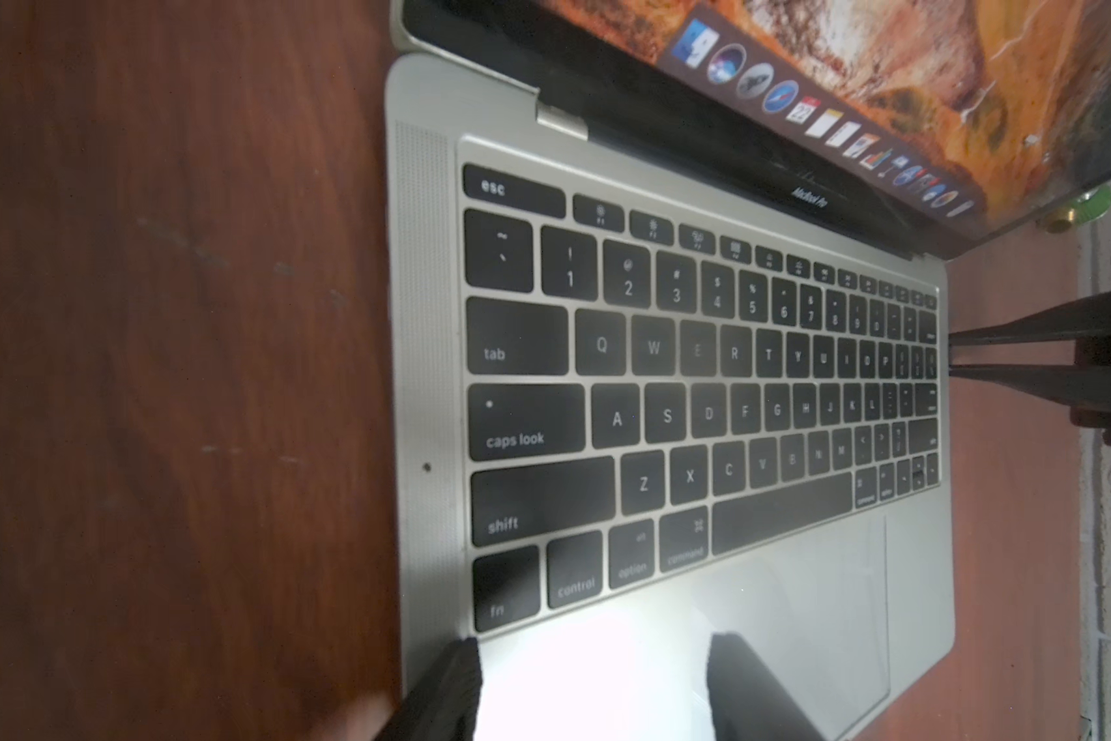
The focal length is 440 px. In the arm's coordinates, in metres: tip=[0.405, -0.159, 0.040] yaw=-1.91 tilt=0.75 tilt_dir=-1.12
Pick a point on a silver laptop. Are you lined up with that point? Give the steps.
Silver laptop: at (679, 223)
Going straight down, the gripper lands at: (547, 612)
Error right in the image ~ 0.047 m
Error up in the image ~ 0.107 m
Image right, in the arm's axes = (cos(yaw), sin(yaw)) = (cos(-1.91), sin(-1.91)) = (-0.333, -0.943)
Image up, in the arm's axes = (-sin(yaw), cos(yaw)) = (0.943, -0.333)
Move = error right * image right + error up * image up = 0.047 * (-0.333, -0.943) + 0.107 * (0.943, -0.333) = (0.085, -0.080) m
Target = tip + move = (0.405, -0.159) + (0.085, -0.080) = (0.490, -0.239) m
Length of the move = sqrt(0.085**2 + (-0.080)**2) = 0.117 m
Lined up (within 0.02 m)? 0.117 >= 0.02, so no
